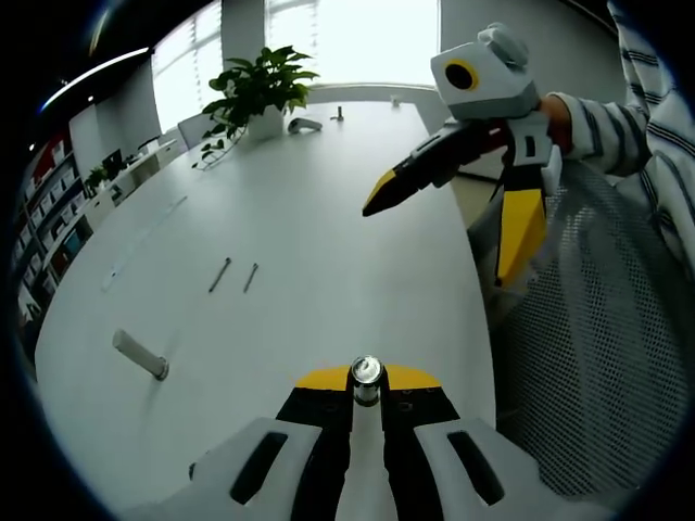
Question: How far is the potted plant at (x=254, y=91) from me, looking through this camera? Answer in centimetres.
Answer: 53.3

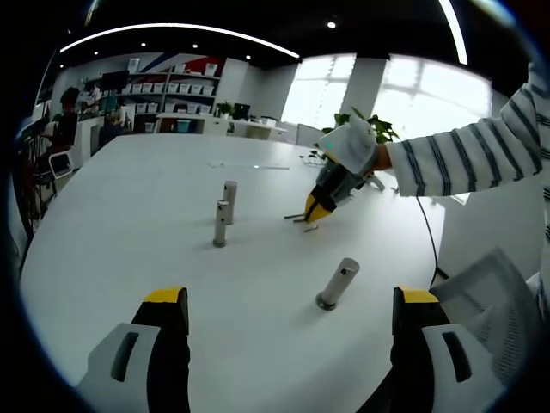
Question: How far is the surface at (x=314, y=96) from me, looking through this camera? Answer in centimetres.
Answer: 330.6

